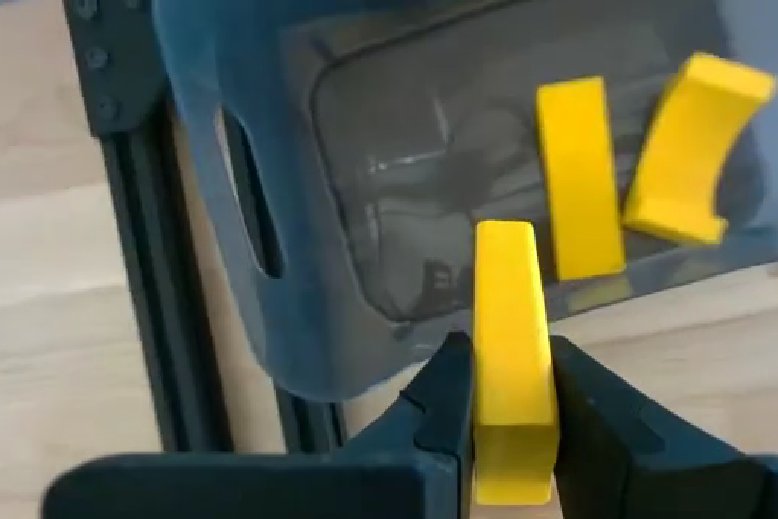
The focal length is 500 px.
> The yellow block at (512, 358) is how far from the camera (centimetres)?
9.0 cm
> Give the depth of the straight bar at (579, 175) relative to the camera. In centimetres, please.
19.1 cm
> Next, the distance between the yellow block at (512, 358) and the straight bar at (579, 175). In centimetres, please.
12.1 cm
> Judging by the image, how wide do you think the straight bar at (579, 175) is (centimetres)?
2.6 cm
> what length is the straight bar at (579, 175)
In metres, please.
0.076 m
